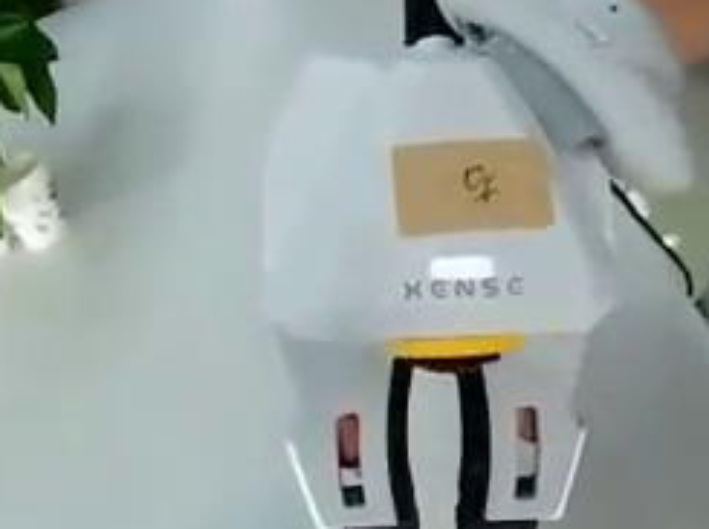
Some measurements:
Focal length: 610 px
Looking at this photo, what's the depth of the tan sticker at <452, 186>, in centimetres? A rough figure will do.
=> about 10 cm
